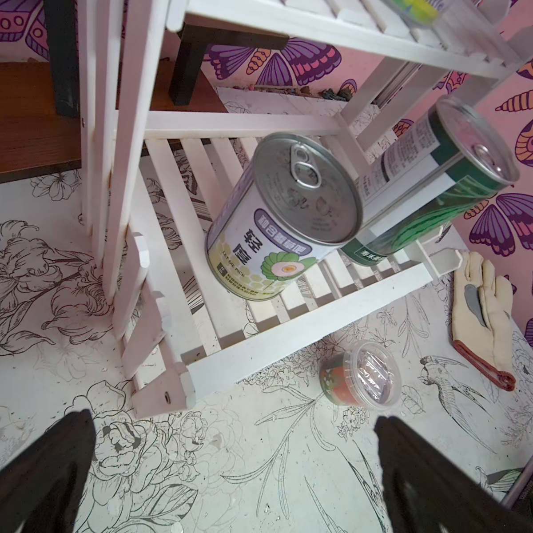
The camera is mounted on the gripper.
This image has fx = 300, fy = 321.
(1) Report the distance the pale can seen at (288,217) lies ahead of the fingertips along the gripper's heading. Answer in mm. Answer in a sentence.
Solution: In the pointing direction, the distance still to close between the jaws and the pale can seen at (288,217) is 88 millimetres.
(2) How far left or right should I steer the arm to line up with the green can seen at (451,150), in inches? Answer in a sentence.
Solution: Taken left-right from the claw, the green can seen at (451,150) is located 5.5 inches right.
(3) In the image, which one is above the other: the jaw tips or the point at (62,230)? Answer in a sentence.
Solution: In the image, the point at (62,230) is above the jaw tips.
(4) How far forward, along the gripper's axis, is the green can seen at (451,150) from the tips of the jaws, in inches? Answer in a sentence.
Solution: The axial distance from the jaws to the green can seen at (451,150) is 5.5 inches.
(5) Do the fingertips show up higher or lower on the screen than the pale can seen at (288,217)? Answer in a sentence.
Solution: In the picture, the fingertips appear lower than the pale can seen at (288,217).
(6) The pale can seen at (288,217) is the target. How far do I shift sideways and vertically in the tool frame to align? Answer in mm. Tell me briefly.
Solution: Move 28 millimetres right and 36 millimetres up.
